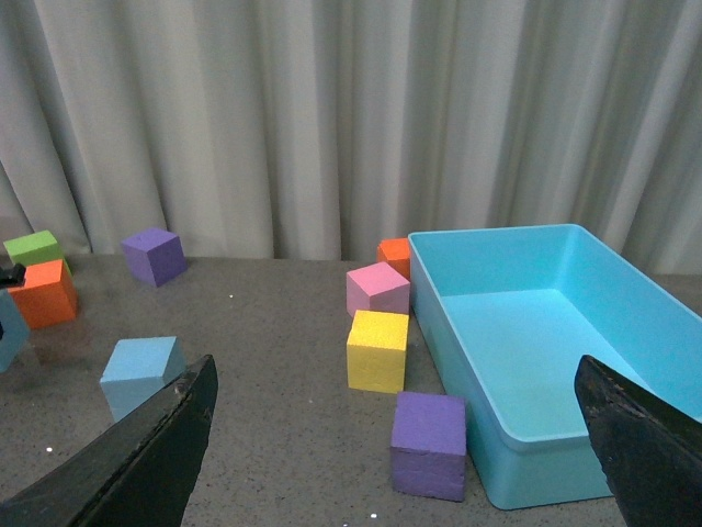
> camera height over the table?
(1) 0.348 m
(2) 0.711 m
(1)
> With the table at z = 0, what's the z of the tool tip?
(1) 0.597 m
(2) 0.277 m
(2)
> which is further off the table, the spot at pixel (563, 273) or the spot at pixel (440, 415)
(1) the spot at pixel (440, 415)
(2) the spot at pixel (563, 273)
(1)
